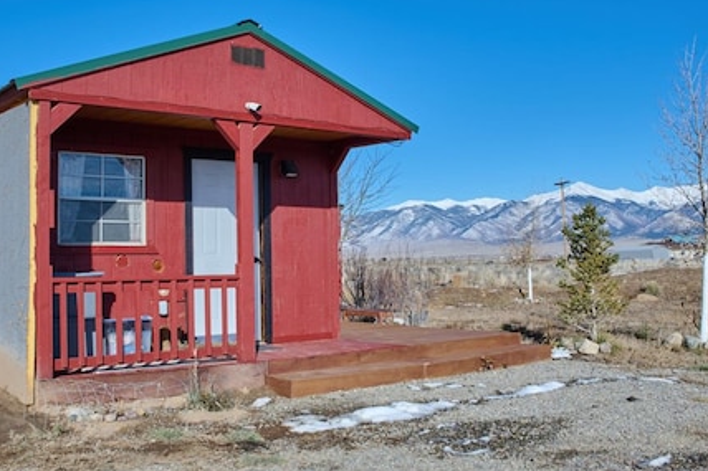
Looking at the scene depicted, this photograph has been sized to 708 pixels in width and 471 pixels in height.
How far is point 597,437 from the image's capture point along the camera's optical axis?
589 centimetres

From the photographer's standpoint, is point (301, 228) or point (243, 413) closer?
point (243, 413)

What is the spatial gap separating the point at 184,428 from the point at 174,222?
3.05 meters

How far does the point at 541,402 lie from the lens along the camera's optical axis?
732 centimetres

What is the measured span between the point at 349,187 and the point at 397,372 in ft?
38.8

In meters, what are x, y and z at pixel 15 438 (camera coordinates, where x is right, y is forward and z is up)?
(-2.47, 5.75, -1.49)

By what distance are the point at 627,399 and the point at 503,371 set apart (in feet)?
6.70

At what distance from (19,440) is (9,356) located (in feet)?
5.30

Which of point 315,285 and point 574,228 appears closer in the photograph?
point 315,285

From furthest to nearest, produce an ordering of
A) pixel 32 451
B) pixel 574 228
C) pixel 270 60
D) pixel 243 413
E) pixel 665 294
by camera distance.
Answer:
pixel 665 294, pixel 574 228, pixel 270 60, pixel 243 413, pixel 32 451

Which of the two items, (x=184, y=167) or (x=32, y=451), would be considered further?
(x=184, y=167)

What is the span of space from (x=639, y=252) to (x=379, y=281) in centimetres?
6865

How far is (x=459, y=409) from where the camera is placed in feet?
23.1

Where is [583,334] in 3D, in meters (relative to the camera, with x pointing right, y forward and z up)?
(3.36, 12.27, -1.46)

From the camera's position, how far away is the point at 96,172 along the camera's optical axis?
8.16m

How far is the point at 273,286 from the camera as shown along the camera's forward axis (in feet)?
30.4

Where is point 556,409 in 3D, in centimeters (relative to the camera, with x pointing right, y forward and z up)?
(170, 700, -146)

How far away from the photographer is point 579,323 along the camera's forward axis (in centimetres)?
1290

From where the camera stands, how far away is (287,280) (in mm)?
9408

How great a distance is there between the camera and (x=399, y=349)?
8.86 m

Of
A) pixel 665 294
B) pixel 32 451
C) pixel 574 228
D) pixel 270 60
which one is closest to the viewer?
pixel 32 451

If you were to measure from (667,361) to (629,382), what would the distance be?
2.15 meters

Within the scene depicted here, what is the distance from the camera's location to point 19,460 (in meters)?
5.21
